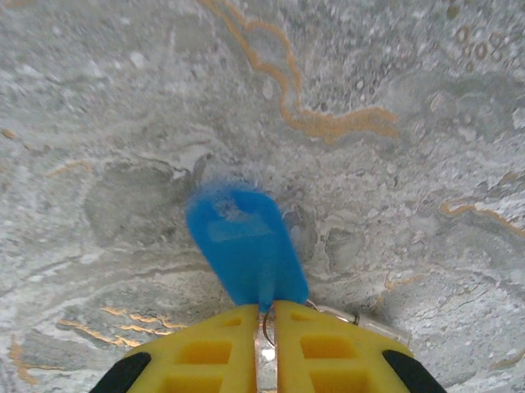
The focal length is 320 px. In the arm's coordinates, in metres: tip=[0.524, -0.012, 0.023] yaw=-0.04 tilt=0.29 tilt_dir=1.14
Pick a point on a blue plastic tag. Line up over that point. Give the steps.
Blue plastic tag: at (246, 246)
Where the gripper would land: (267, 317)
Gap right in the image: about -0.005 m
Gap up in the image: about 0.023 m
Image right, in the arm's axes = (cos(yaw), sin(yaw)) = (cos(-0.04), sin(-0.04)) = (0.999, -0.040)
Image up, in the arm's axes = (-sin(yaw), cos(yaw)) = (0.040, 0.999)
Move = gap right * image right + gap up * image up = -0.005 * (0.999, -0.040) + 0.023 * (0.040, 0.999) = (-0.004, 0.023) m
Target = tip + move = (0.524, -0.012) + (-0.004, 0.023) = (0.520, 0.011) m
Distance to move = sqrt((-0.004)^2 + 0.023^2) = 0.023 m
Lined up before the move (within 0.02 m)? 0.023 >= 0.02, so no
